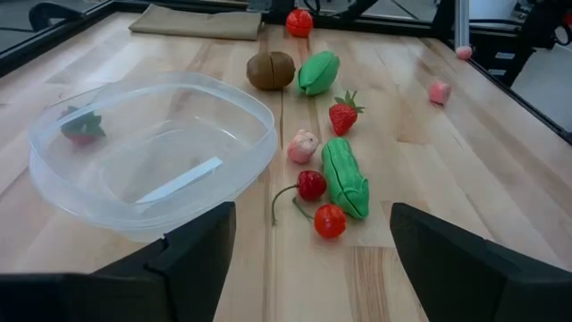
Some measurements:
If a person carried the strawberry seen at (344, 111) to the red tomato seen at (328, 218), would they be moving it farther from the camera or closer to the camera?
closer
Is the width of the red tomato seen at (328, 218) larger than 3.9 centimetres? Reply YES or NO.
NO
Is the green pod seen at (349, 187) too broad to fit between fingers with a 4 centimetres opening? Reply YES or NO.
NO
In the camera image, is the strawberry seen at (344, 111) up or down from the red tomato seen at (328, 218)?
up
